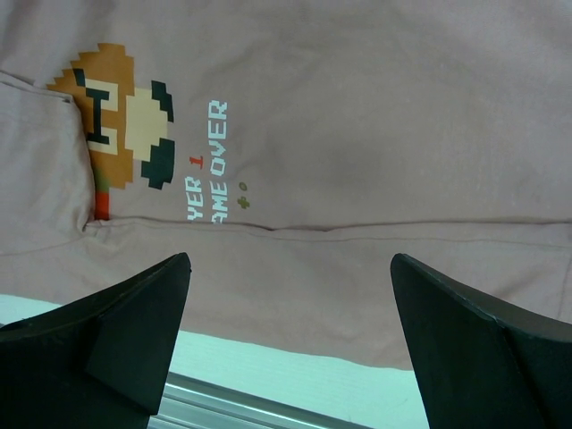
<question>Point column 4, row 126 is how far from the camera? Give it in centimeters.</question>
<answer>28.2 centimeters</answer>
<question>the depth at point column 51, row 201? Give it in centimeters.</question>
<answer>29.9 centimeters</answer>
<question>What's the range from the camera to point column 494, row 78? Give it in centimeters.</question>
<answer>22.2 centimeters</answer>
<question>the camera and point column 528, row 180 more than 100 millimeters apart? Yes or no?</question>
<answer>Yes</answer>
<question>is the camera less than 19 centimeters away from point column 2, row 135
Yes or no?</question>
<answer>No</answer>
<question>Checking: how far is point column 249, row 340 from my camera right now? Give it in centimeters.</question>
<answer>30.9 centimeters</answer>
